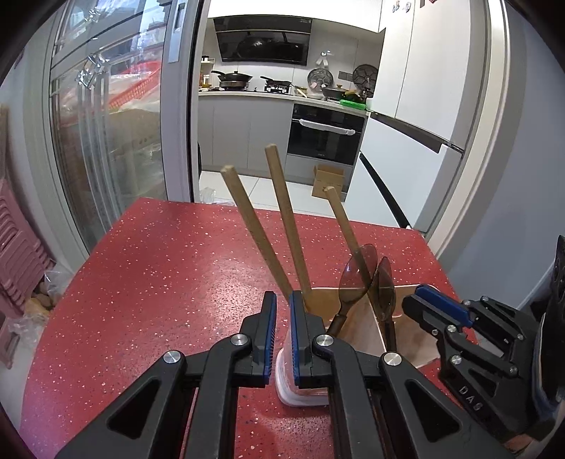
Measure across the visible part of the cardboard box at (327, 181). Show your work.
True span ~ 22.9 cm
Edge pixels: (314, 180), (343, 183)
Span in pixels = sqrt((343 - 314)**2 + (183 - 180)**2) = 29 px
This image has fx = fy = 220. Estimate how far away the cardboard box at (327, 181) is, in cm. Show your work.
Distance = focal length * true span / span in pixels = 220 * 22.9 / 29 = 173.7 cm
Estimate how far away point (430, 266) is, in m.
0.411
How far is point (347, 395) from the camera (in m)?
0.049
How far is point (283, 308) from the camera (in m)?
0.297
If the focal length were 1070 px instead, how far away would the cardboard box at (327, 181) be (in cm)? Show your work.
Distance = focal length * true span / span in pixels = 1070 * 22.9 / 29 = 844.9 cm
